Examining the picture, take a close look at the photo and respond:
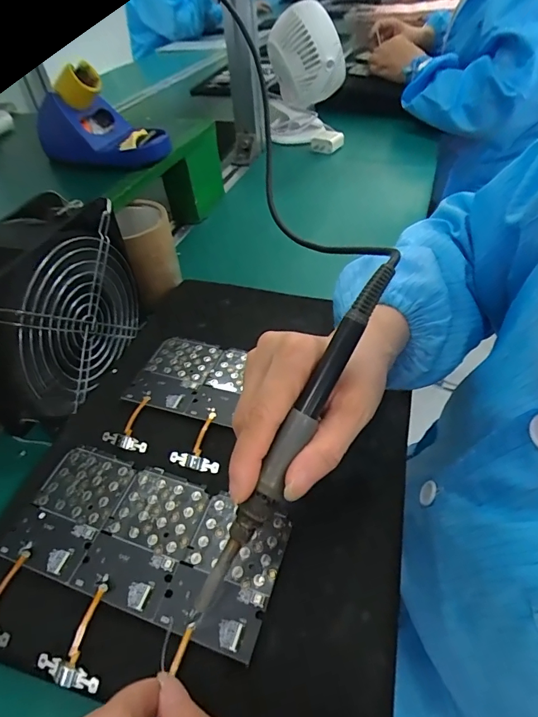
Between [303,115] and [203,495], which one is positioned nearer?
[203,495]

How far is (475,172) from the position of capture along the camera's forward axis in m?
0.835

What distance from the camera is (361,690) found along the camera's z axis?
8.11 inches

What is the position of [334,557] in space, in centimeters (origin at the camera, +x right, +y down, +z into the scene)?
(3.9, 11.7, 24.9)

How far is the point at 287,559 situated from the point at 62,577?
0.130 meters

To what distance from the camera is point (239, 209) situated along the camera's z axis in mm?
611

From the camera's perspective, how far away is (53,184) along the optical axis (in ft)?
1.686

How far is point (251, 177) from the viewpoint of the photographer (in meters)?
0.700

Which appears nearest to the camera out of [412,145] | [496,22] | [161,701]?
[161,701]

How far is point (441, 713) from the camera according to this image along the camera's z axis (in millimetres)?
317

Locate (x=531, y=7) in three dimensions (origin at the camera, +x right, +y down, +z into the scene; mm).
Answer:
(364, -488, 586)

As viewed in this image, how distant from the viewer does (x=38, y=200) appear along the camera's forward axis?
0.331 m

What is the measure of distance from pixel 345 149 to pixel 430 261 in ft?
1.688

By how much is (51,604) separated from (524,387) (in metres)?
0.291

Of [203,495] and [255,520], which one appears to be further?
[203,495]

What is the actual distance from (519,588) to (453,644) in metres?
0.104

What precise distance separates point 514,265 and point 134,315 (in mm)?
312

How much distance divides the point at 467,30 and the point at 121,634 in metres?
0.962

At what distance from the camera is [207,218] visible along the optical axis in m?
0.591

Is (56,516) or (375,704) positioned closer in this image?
(375,704)

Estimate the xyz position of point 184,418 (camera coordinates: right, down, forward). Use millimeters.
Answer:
(-63, 45, 317)

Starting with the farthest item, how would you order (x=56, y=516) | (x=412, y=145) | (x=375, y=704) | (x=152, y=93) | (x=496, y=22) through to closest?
(x=152, y=93) > (x=412, y=145) > (x=496, y=22) > (x=56, y=516) > (x=375, y=704)

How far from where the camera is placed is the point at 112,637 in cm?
22.3
